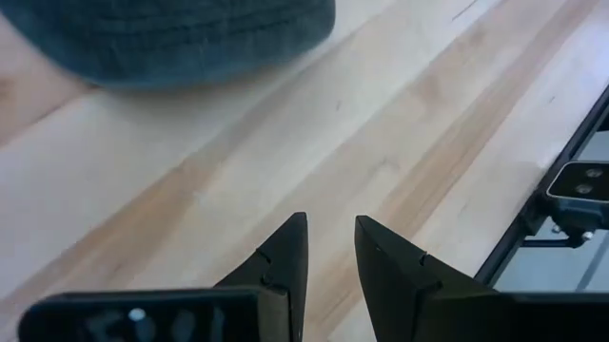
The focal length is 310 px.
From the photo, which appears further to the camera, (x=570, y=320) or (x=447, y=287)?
(x=447, y=287)

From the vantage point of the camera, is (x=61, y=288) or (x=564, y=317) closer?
(x=564, y=317)

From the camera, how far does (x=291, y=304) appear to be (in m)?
0.065

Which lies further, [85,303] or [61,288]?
[61,288]

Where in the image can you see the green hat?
(171, 38)

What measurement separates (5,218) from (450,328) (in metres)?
0.147

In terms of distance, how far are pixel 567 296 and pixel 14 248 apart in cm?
15.9

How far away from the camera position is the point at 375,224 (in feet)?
0.318

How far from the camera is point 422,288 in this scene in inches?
2.37

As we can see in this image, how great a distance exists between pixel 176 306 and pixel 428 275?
5.1 centimetres

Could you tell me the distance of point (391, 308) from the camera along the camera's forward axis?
7.4 centimetres

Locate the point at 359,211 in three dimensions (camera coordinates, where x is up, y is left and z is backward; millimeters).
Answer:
(-24, -34, -201)

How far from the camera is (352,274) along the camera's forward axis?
0.648 feet

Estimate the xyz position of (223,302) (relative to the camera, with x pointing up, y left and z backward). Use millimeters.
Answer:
(-15, 10, -36)

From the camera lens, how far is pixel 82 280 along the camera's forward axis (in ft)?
0.402

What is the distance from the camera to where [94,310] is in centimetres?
3.6

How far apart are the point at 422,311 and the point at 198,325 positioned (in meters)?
0.043

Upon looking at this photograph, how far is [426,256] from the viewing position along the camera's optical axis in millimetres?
74
